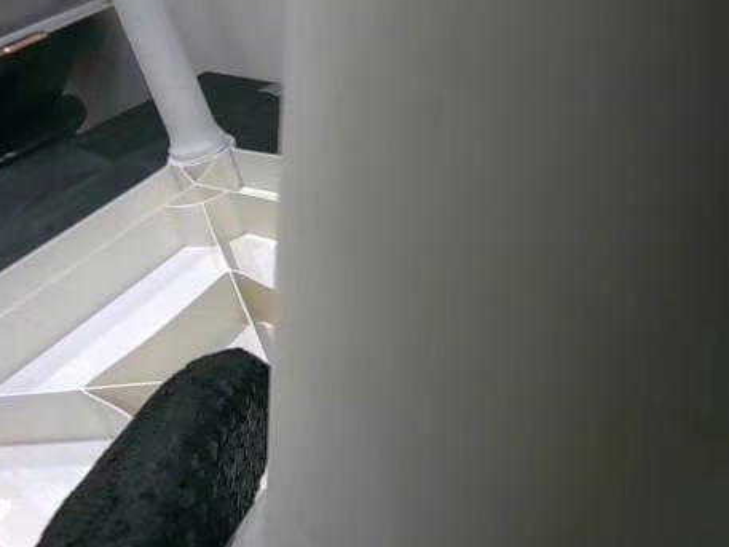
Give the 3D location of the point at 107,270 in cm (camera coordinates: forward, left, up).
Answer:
(42.7, 16.8, 0.2)

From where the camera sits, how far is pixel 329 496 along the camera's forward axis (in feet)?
0.219

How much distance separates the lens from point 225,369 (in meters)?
0.092

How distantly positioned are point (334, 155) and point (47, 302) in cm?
39.3

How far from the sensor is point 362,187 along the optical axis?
0.061 m

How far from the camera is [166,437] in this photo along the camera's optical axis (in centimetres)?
7.5

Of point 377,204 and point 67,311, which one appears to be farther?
point 67,311

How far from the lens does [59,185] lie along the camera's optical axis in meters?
0.594

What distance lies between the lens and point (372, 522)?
64 mm

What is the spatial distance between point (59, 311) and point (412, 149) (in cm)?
40.0

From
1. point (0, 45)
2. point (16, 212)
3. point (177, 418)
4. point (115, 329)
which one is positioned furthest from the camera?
point (0, 45)

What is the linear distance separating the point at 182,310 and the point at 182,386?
0.893 feet

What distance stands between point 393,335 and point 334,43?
2.8 centimetres

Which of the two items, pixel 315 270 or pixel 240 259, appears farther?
pixel 240 259

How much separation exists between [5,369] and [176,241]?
13.1 centimetres

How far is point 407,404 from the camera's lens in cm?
6.0

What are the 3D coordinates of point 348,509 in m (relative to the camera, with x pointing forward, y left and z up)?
(0.065, 0.002, -0.024)

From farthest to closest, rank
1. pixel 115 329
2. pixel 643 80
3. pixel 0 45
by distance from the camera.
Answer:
pixel 0 45, pixel 115 329, pixel 643 80

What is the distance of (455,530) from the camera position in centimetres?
6.0

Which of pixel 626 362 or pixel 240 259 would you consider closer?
pixel 626 362

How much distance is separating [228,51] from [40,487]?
552 millimetres

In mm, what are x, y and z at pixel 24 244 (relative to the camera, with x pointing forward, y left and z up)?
(515, 267, 22)

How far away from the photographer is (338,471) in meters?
0.066
